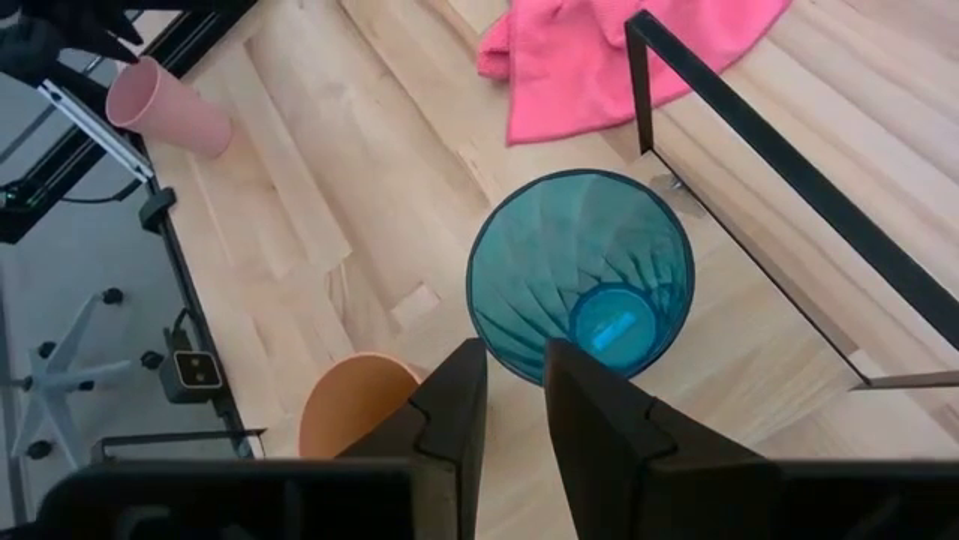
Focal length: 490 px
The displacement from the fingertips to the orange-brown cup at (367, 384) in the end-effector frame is 7.7 cm to the left, 10.9 cm down and 15.6 cm forward.
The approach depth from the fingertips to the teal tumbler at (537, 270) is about 11.2 cm.
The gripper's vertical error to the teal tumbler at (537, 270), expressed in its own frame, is 2.0 cm down.
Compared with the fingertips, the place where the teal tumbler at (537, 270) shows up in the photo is higher.
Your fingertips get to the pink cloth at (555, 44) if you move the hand 6.0 cm to the right, 9.7 cm up and 40.2 cm forward.
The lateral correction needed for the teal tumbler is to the right.
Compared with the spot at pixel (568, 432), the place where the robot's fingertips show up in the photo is higher.
